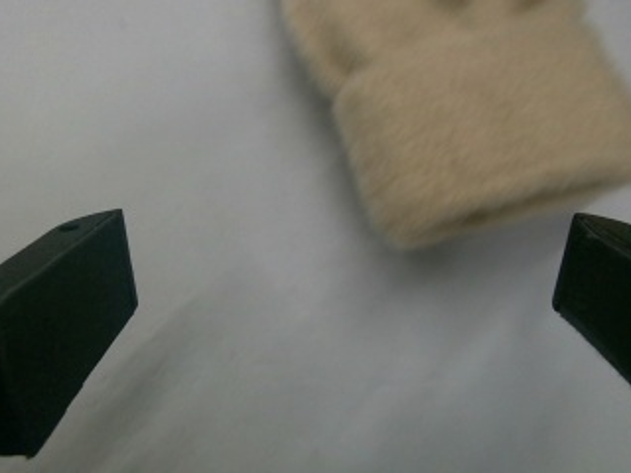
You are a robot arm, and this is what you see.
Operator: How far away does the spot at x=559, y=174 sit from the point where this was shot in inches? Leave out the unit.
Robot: 4.3
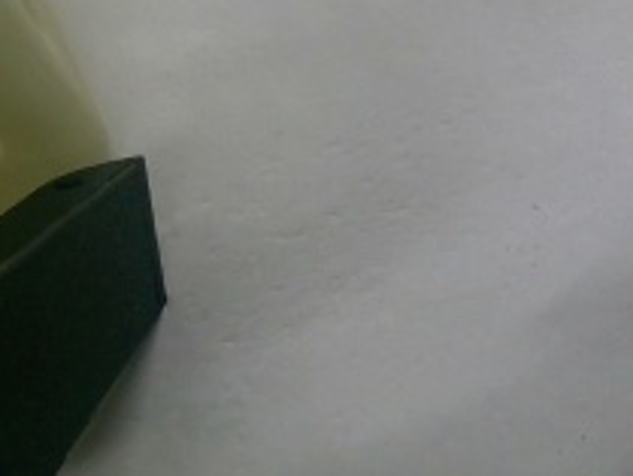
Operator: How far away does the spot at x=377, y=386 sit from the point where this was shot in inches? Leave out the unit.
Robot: 3.7
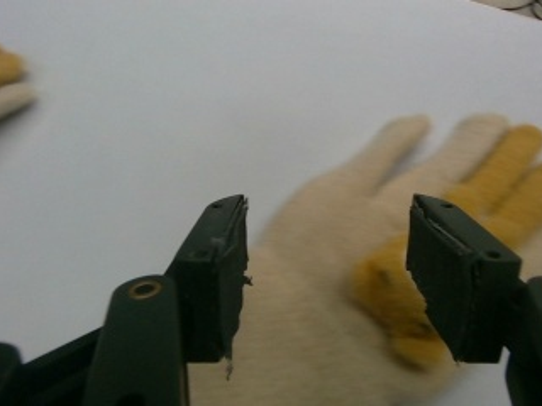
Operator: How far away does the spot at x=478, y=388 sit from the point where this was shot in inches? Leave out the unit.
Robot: 5.1
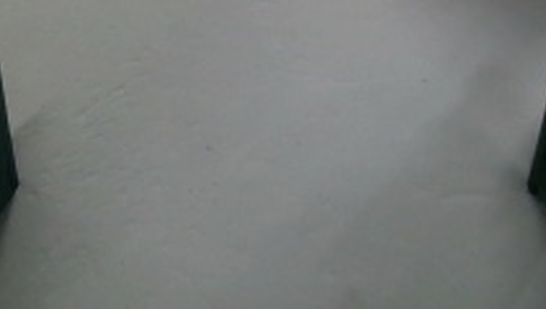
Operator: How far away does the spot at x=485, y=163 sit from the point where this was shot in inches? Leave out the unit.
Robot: 4.1
